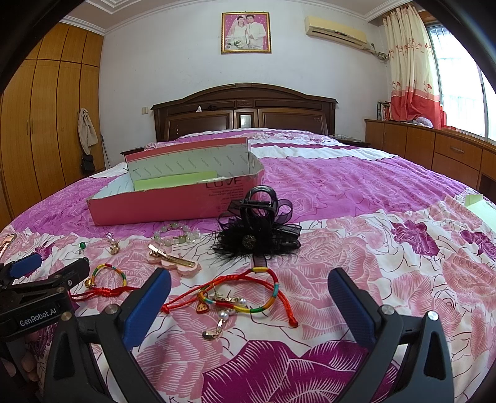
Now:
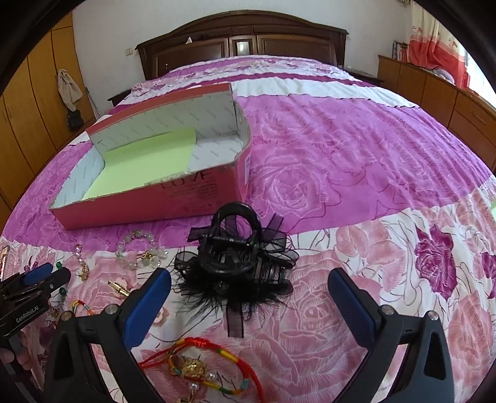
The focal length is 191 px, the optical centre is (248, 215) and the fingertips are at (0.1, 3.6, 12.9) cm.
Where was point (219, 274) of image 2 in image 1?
[249, 229]
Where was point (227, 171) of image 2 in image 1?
[251, 180]
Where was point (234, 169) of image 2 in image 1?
[255, 179]
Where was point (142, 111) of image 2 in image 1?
[178, 150]
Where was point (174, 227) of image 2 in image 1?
[206, 222]
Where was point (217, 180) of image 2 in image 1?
[244, 186]
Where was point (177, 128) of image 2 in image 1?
[203, 170]
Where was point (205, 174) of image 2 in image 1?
[237, 180]
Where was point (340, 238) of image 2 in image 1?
[329, 223]
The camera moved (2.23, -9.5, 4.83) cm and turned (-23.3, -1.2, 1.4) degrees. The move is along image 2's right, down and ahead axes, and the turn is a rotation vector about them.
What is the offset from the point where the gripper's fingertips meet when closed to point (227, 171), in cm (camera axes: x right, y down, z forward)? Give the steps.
Match in image 1: (251, 180)
Lens distortion: small
Without the rotation = (251, 180) rotated by (23.3, 1.2, -1.4) degrees = (254, 88)
Shift in y = 88 − 171 = -83 px
Pixels from centre = 88 − 215 = -127 px
Depth = (focal length × move down − pixels from centre × move ahead) ÷ shift = (191 × (-9.5) − (-127) × 4.83) ÷ (-83) = (-1814.5 − (-613.41)) ÷ (-83) = -1201.09 ÷ (-83) = 14.5 cm
Right of the camera ≈ -1.6 cm
Down from the camera ≈ -3.5 cm
From the fingertips = (right, down, depth) − fingertips = (-1.6, -3.5, 14.5) − (0.1, 3.6, 12.9) = (-1.7, -7.1, 1.6) cm
If I closed now, would that point be between the fingertips? no
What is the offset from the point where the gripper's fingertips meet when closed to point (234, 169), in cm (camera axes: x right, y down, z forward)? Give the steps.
Match in image 1: (255, 179)
Lens distortion: small
Without the rotation = (255, 179) rotated by (23.3, 1.2, -1.4) degrees = (259, 86)
Shift in y = 86 − 169 = -83 px
Pixels from centre = 86 − 215 = -129 px
Depth = (focal length × move down − pixels from centre × move ahead) ÷ shift = (191 × (-9.5) − (-129) × 4.83) ÷ (-83) = (-1814.5 − (-623.07)) ÷ (-83) = -1191.43 ÷ (-83) = 14.4 cm
Right of the camera ≈ -1.0 cm
Down from the camera ≈ -3.6 cm
From the fingertips = (right, down, depth) − fingertips = (-1.0, -3.6, 14.4) − (0.1, 3.6, 12.9) = (-1.1, -7.2, 1.5) cm
If I closed now, would that point be between the fingertips? no
